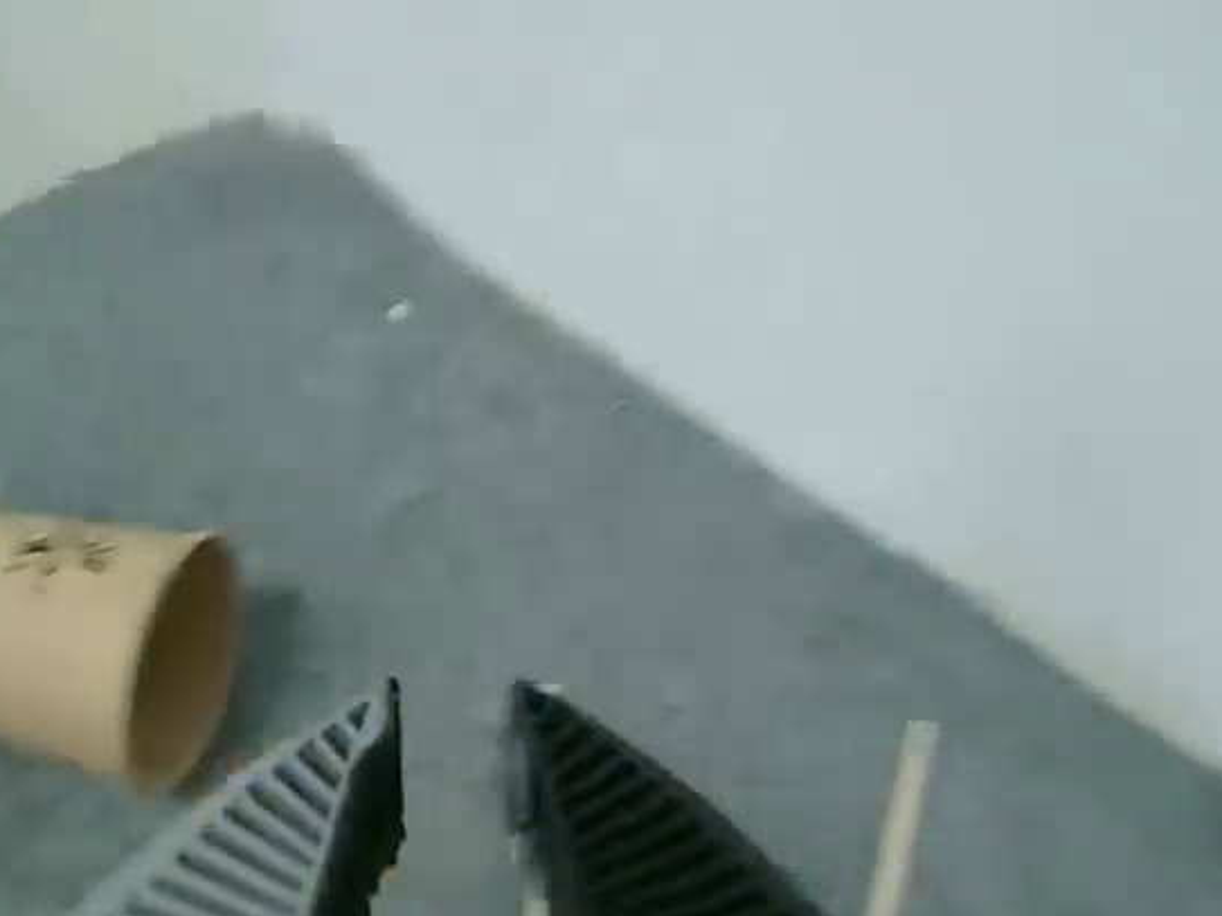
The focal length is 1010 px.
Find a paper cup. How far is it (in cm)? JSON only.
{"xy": [23, 633], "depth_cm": 27.0}
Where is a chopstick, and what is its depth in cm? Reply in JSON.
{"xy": [896, 822], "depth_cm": 35.4}
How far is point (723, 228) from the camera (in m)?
0.378
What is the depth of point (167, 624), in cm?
31.8
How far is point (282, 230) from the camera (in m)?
0.438
